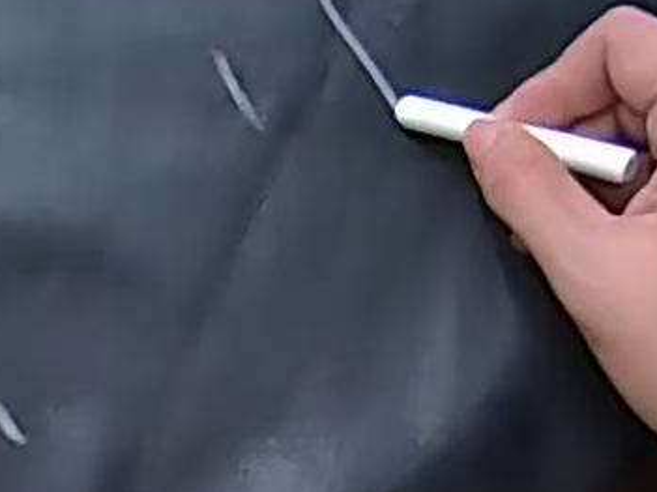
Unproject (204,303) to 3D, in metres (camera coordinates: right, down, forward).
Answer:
(-0.035, 0.016, 0.367)

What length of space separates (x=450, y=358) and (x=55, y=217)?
0.12 m

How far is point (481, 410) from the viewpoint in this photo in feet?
1.18

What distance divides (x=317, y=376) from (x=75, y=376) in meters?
0.07

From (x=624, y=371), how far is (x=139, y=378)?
0.13m

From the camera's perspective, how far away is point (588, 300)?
0.31 m

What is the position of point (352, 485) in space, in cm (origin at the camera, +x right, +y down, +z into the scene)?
(0.6, 6.5, 35.5)

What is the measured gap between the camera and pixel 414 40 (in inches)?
14.91

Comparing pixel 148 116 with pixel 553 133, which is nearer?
pixel 553 133

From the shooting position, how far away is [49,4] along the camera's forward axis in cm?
38.0

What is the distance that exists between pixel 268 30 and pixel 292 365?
0.324 feet

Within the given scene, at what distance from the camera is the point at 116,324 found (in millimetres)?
365

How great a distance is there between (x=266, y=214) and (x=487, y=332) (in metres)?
0.07

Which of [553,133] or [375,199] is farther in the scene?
[375,199]

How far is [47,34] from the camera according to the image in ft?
1.24

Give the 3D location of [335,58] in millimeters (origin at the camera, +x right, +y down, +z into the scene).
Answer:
(2, -55, 379)

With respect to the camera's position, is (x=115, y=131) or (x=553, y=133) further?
(x=115, y=131)

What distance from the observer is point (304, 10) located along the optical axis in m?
0.38

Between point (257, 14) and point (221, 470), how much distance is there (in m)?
0.13

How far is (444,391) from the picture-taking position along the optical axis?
14.21 inches

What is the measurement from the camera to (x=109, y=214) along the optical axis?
372 millimetres
